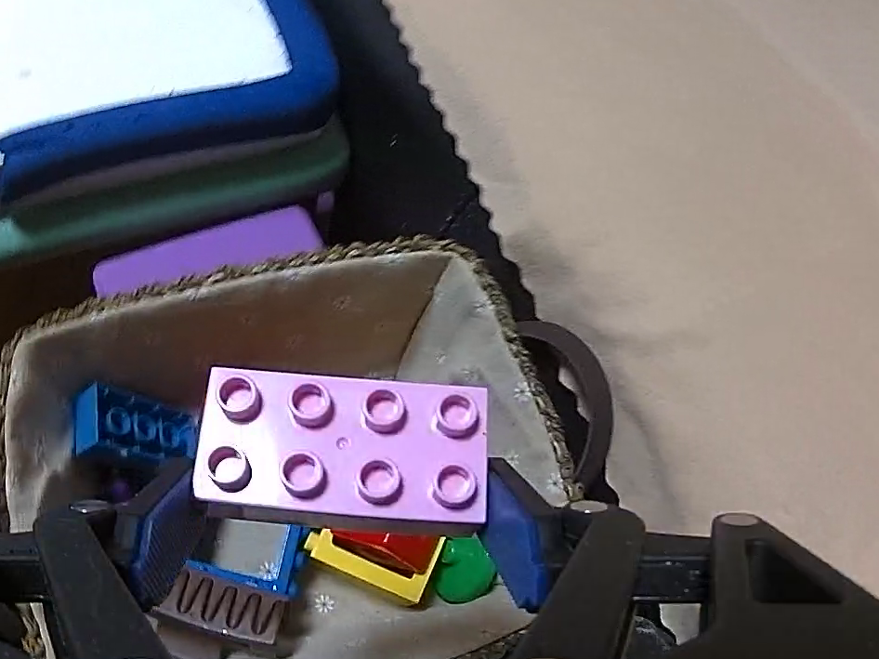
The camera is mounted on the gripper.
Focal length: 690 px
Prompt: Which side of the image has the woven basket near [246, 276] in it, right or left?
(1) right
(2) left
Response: (2) left

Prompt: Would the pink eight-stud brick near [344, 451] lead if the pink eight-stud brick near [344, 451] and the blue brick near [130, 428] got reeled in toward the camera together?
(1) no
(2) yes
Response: (2) yes

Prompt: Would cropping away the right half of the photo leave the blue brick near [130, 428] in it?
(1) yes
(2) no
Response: (1) yes

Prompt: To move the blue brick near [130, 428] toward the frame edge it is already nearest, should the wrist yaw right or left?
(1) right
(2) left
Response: (1) right

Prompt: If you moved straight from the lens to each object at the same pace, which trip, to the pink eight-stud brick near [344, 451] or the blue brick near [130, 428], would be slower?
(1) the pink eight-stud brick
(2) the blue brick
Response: (2) the blue brick

